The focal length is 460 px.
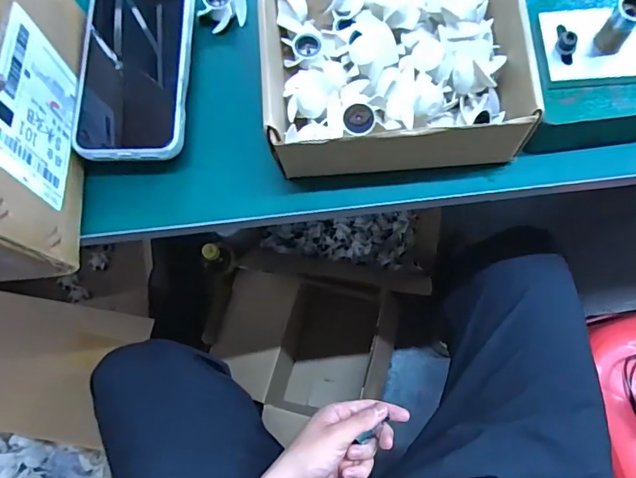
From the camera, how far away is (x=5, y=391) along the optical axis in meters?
0.804

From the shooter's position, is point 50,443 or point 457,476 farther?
point 50,443

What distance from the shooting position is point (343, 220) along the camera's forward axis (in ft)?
3.182

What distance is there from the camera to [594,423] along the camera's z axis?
0.432 metres

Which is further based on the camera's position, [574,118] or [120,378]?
[120,378]

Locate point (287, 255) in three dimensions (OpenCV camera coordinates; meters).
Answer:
(-0.059, 0.040, 0.984)

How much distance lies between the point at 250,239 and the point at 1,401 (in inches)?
19.93

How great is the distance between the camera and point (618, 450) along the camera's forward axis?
523 millimetres

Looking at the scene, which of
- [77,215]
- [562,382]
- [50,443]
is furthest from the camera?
[50,443]

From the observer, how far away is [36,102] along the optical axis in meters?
0.354

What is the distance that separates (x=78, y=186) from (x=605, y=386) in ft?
2.050

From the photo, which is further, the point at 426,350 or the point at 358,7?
the point at 426,350

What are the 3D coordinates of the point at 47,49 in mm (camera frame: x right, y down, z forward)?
(-192, -134, 372)

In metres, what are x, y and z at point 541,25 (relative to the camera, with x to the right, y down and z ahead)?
(0.176, -0.165, 0.359)

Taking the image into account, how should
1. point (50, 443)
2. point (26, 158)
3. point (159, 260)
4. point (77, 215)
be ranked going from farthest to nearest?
point (159, 260) > point (50, 443) > point (77, 215) > point (26, 158)

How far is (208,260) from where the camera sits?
37.51 inches

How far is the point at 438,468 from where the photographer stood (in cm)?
43.5

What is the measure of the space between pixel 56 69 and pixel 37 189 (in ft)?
0.331

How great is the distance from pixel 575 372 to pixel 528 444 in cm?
10.1

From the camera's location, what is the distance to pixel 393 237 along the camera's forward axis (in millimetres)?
967

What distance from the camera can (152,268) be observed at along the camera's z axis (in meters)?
0.925

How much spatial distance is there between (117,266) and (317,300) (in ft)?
1.656

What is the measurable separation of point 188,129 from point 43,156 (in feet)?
0.368
